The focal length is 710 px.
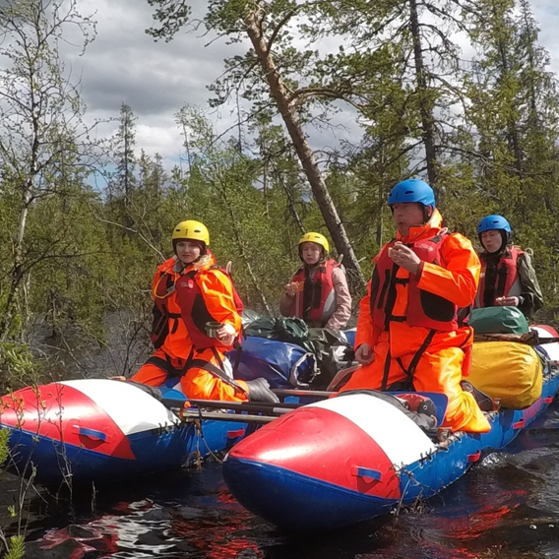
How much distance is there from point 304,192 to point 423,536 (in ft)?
77.3

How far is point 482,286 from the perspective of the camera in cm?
808

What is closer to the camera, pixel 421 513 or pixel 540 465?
pixel 421 513

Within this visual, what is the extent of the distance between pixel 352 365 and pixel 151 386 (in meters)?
2.77

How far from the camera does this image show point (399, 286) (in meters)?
5.48

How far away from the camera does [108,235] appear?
25843 millimetres

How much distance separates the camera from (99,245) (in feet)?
61.9

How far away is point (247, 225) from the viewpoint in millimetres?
16633

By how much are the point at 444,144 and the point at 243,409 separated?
30.9ft

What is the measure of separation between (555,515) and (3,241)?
290 inches

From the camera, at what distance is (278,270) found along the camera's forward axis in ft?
59.7

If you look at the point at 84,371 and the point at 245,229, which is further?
the point at 245,229

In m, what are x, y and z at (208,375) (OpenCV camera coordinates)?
(-0.64, 0.86, 6.36)

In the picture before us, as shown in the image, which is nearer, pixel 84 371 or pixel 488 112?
pixel 84 371

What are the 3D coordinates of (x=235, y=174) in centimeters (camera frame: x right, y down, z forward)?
(-89, -214, 1476)

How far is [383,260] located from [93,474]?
280 cm

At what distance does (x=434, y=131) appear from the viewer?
542 inches

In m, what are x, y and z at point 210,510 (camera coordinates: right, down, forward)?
(-0.52, 1.72, 5.26)

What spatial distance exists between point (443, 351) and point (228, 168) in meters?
10.8

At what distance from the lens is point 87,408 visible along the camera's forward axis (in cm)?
550

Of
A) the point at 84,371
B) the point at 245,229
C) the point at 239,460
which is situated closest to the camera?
the point at 239,460

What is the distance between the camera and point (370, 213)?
14.5 metres

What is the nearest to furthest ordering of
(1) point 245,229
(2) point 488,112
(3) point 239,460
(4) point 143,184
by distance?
(3) point 239,460 < (2) point 488,112 < (1) point 245,229 < (4) point 143,184
